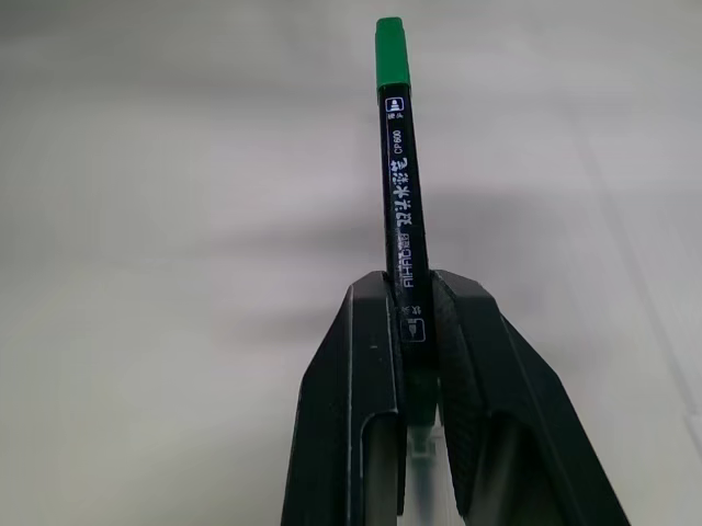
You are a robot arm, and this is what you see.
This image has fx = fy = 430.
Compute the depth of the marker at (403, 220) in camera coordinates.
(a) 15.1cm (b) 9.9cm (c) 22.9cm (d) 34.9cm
b

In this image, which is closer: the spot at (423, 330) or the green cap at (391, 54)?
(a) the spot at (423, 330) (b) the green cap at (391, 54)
a

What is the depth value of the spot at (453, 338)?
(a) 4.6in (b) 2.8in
b

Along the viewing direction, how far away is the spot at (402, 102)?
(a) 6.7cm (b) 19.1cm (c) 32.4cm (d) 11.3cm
d

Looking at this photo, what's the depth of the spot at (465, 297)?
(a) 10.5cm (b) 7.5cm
b

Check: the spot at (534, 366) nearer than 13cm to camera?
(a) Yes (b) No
a

